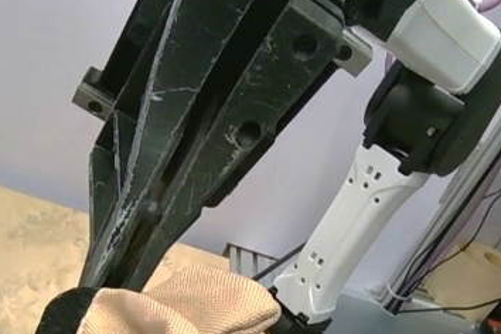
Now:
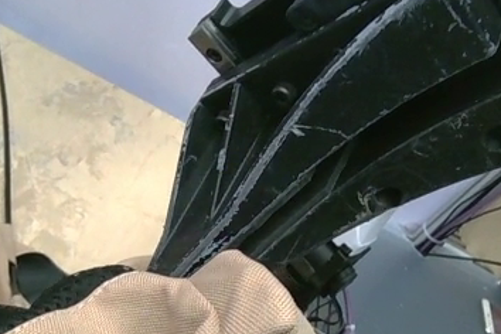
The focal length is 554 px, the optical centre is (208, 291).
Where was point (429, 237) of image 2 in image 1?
[395, 295]
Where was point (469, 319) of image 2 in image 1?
out of view
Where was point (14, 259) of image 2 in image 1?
out of view
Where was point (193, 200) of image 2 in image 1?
moved
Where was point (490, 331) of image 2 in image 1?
out of view
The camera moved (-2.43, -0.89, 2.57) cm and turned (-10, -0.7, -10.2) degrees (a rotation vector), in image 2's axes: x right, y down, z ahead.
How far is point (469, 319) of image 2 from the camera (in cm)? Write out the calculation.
In image 1: out of view, so can't triangulate
Estimated depth ≈ 87.9 cm
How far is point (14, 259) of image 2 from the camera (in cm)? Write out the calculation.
In image 1: out of view, so can't triangulate
Estimated depth ≈ 53.3 cm
